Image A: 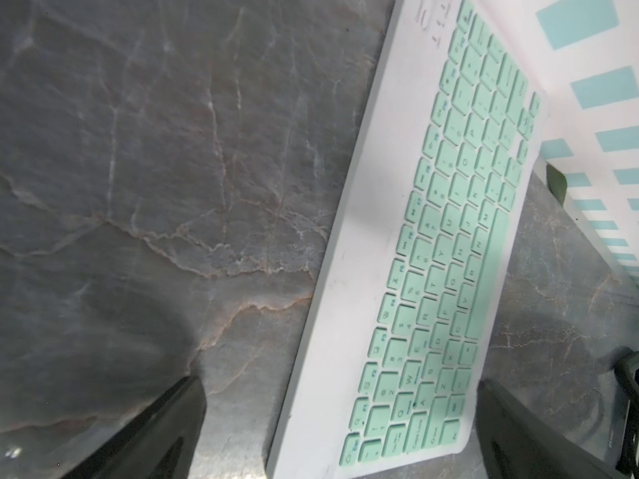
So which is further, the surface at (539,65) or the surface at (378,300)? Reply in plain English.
My answer is the surface at (539,65).
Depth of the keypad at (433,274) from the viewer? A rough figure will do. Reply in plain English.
Maybe 158 mm.
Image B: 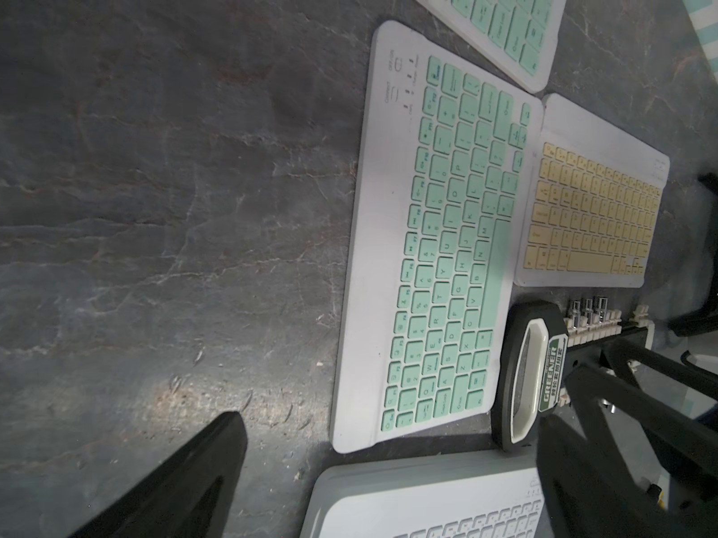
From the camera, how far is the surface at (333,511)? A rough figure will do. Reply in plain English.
That's 183 mm.
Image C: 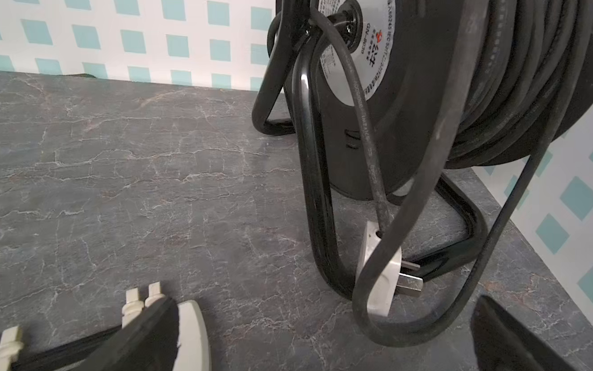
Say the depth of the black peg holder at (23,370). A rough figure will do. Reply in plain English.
About 177 mm.
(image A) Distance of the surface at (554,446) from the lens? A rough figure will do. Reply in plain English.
Somewhere near 63 mm.
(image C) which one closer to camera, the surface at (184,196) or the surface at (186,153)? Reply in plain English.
The surface at (184,196) is closer to the camera.
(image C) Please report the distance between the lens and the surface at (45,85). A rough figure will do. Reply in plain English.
Around 422 mm.
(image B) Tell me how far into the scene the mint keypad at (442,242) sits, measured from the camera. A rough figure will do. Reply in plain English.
Somewhere near 212 mm.
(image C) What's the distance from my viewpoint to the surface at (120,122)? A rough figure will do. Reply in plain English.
376 mm or so.
